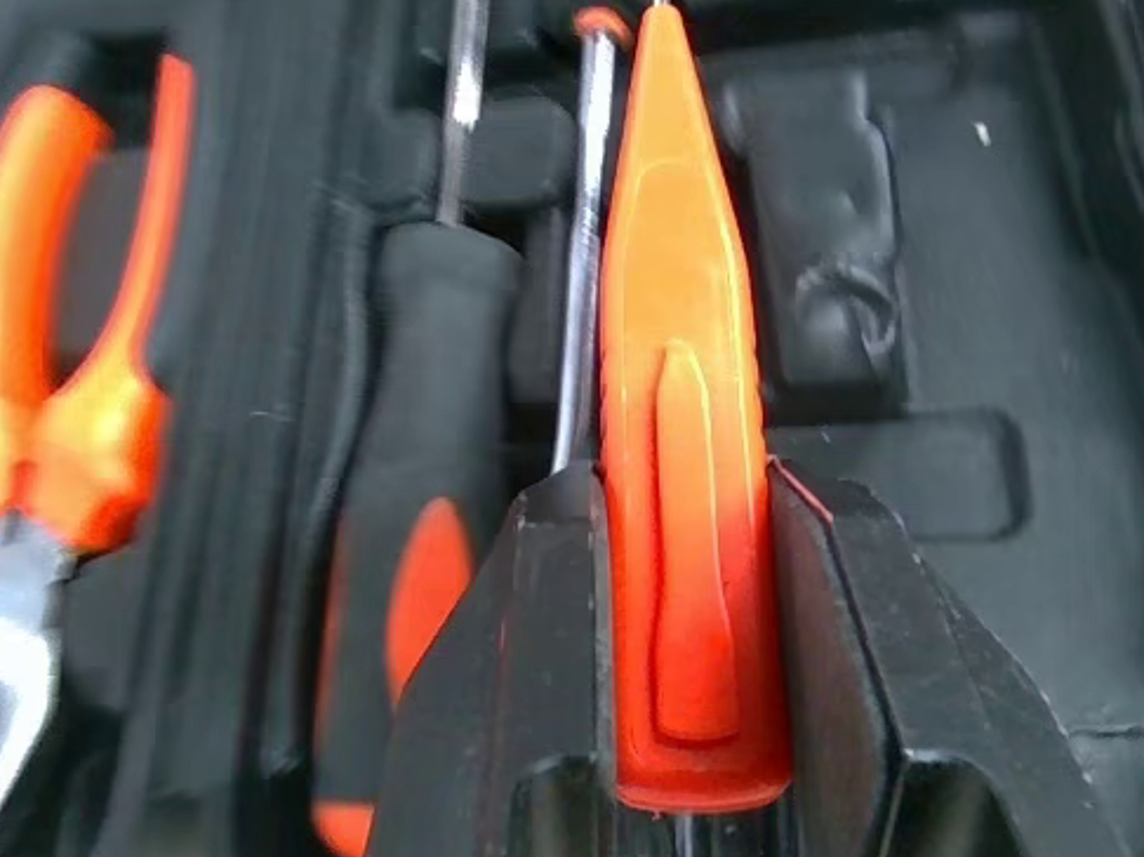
With the gripper opened to 3.7 cm, will the orange tester screwdriver located at 676,344 fit between the fingers? Answer yes or no.
Answer: Yes.
How far away from the viewer does the orange tester screwdriver located at 676,344 sit, in cm? Leave out the unit.
Answer: 9.8
